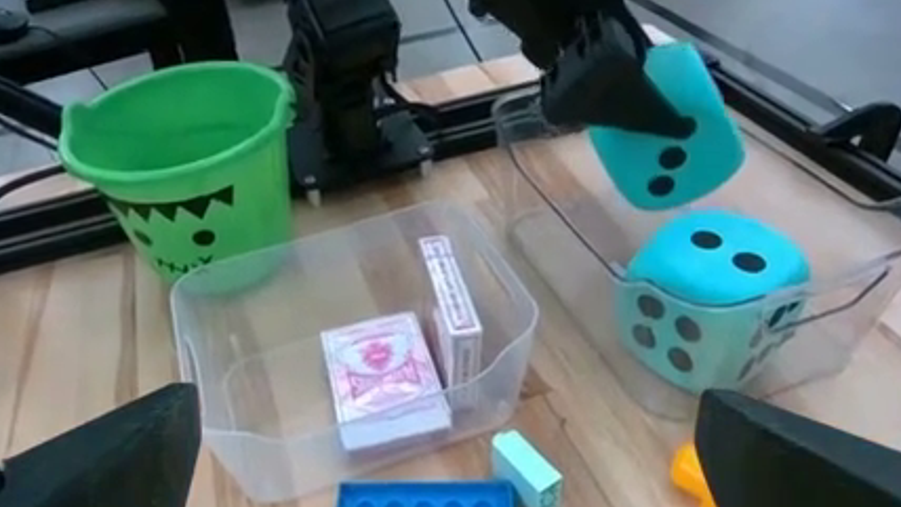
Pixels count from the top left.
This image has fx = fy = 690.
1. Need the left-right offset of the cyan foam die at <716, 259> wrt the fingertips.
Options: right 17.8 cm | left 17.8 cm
right 17.8 cm
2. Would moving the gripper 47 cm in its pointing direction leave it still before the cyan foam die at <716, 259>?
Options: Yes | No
No
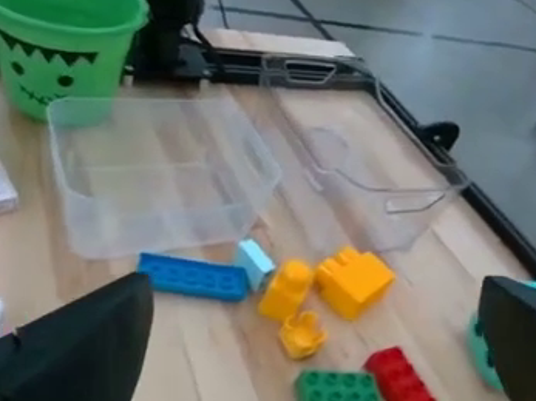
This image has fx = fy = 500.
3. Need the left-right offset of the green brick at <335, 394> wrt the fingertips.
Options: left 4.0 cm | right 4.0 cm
right 4.0 cm
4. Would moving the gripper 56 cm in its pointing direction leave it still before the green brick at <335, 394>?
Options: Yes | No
No
